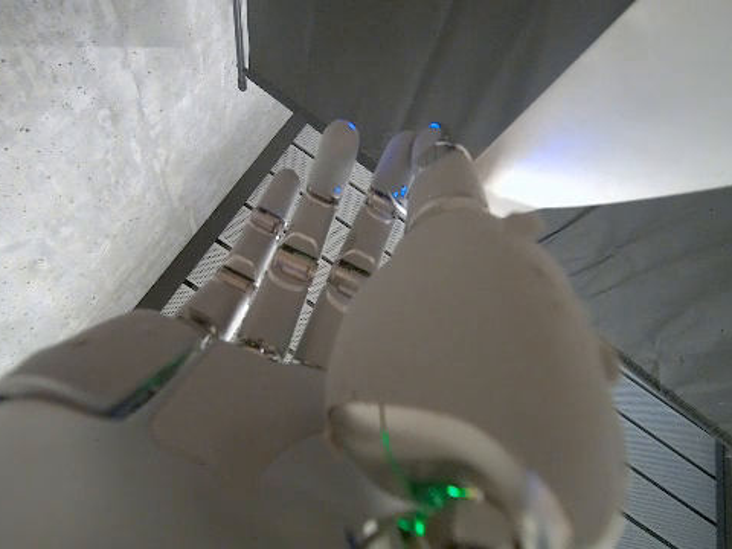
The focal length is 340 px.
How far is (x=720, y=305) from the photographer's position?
65.4 cm

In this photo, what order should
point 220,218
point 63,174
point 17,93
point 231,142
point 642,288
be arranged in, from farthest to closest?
point 220,218 → point 231,142 → point 642,288 → point 63,174 → point 17,93

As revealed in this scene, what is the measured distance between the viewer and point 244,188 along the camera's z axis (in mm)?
1418

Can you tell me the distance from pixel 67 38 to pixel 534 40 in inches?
27.58

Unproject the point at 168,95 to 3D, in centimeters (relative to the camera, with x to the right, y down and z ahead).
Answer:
(-46.7, -38.9, 77.3)

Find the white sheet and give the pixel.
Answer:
(636, 138)

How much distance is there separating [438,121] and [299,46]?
32.1 centimetres

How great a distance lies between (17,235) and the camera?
1.904ft

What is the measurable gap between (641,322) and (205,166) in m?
1.24

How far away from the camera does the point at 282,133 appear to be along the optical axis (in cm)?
156.5

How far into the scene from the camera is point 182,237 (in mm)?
1206

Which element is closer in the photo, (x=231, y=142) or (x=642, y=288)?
(x=642, y=288)

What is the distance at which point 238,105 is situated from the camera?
3.618 feet

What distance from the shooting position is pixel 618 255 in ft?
2.22

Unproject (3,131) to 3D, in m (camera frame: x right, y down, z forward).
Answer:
(-0.551, -0.201, 0.475)

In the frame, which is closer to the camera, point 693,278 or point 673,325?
point 693,278

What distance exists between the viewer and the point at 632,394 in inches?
68.23

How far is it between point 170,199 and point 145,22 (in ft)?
1.58
